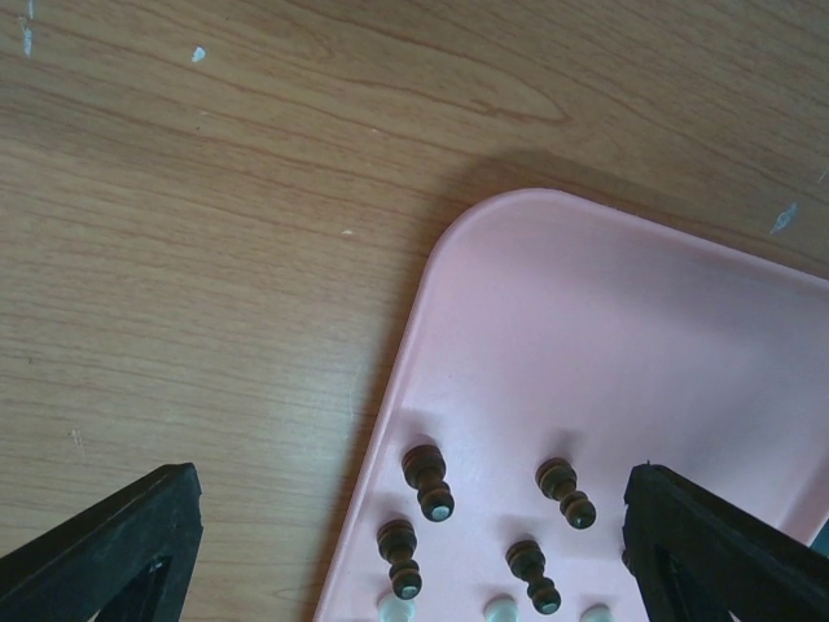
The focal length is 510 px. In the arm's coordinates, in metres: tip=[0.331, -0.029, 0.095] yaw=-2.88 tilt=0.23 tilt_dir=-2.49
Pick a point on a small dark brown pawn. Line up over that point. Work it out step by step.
Small dark brown pawn: at (395, 537)
Where the gripper would land: (361, 334)
Error right in the picture: about 0.008 m
Error up in the picture: about -0.081 m
Picture right, in the arm's axes = (cos(yaw), sin(yaw)) = (cos(-2.88), sin(-2.88)) = (-0.966, -0.259)
Picture up, in the arm's axes = (-sin(yaw), cos(yaw)) = (0.259, -0.966)
Move = error right * picture right + error up * picture up = 0.008 * (-0.966, -0.259) + (-0.081) * (0.259, -0.966) = (-0.029, 0.076) m
Target = tip + move = (0.331, -0.029) + (-0.029, 0.076) = (0.302, 0.047) m
Distance to move = sqrt((-0.029)^2 + 0.076^2) = 0.081 m
Lined up already (within 0.02 m)? 0.081 >= 0.02, so no
